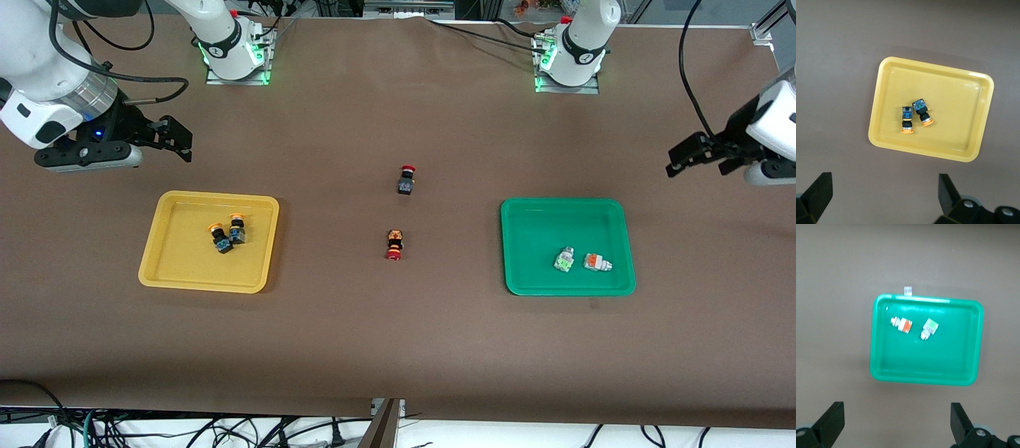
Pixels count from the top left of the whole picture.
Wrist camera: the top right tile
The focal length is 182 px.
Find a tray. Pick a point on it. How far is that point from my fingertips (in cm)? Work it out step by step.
Where the fingertips would meet: pixel (887, 178), depth ≈ 16.4 cm
Tray: pixel (955, 88), depth ≈ 54.6 cm
Ahead = object depth − fingertip depth = 54.6 − 16.4 = 38.2 cm
Right of the fingertips ≈ 17.7 cm
Down from the fingertips ≈ -13.0 cm
Distance = √(ahead² + right² + down²) = √(38.2² + 17.7² + (-13.0)²) = 44.1 cm
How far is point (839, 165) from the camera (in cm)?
57.7
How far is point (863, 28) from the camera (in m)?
0.533
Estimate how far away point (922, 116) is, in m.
0.525
